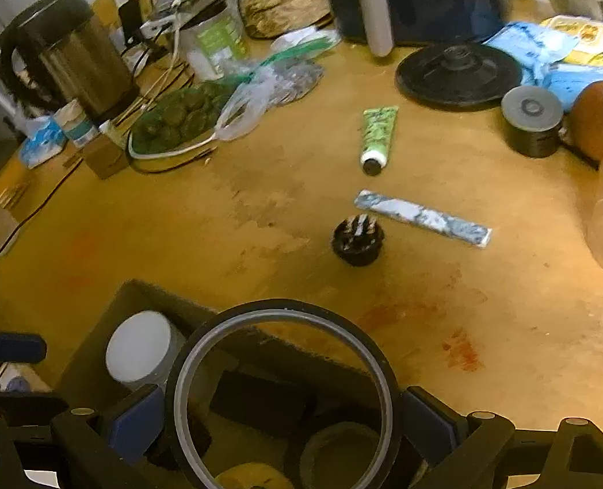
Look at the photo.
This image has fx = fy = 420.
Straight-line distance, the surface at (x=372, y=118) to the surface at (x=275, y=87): 0.167 meters.
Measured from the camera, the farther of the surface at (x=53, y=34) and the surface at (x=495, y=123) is the surface at (x=53, y=34).
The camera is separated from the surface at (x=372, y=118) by 0.396 meters.
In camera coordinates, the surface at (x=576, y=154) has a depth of 0.300 meters.
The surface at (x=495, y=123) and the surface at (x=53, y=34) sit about 0.630 meters from each other.
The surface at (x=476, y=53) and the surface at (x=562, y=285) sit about 0.307 meters from each other.
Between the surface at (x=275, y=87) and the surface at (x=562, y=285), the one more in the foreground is the surface at (x=562, y=285).
